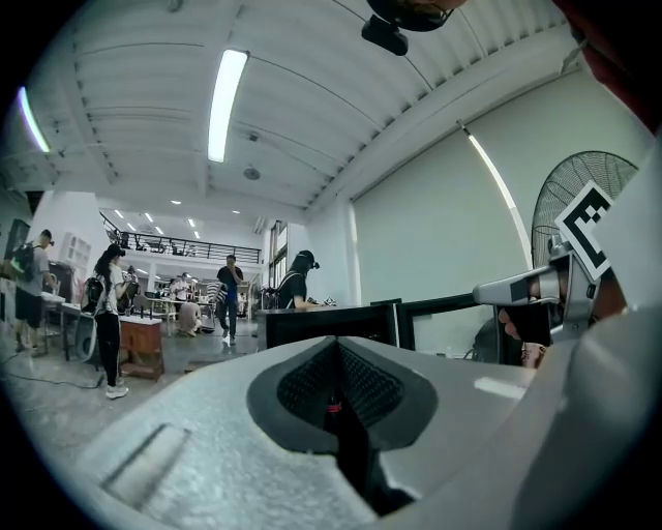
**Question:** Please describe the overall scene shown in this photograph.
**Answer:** The photograph shows a spacious, bright indoor workspace with a high white ceiling, seen through a wide-angle lens. Several people are standing or walking among tables and equipment, and a railed upper level is visible in the background. A gripper occupies the foreground, with a large fan and pale wall panels or blinds to the right.

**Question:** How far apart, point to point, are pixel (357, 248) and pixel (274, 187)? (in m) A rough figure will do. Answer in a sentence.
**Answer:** Pixel (357, 248) and pixel (274, 187) are 1.7 m apart.

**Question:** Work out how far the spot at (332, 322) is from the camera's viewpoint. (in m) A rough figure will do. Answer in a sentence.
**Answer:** In camera coordinates, the spot at (332, 322) has a depth of 0.3 m.

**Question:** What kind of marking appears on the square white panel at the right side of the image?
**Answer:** The panel bears a black-and-white, blocky pattern resembling a fiducial marker.

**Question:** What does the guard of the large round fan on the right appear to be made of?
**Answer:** The fan guard appears to be made of thin metal wire.

